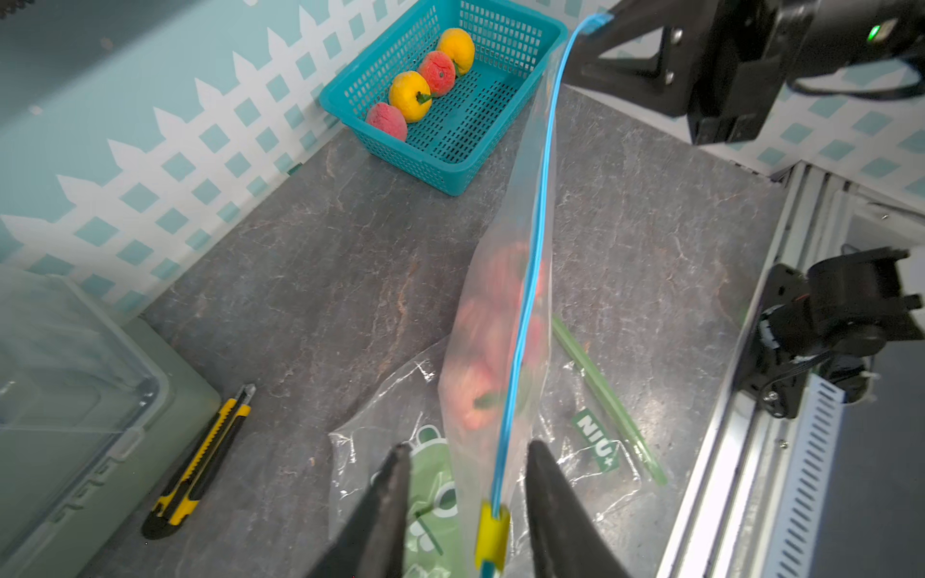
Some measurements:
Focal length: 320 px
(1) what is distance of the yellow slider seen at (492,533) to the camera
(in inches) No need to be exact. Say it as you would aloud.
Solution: three inches
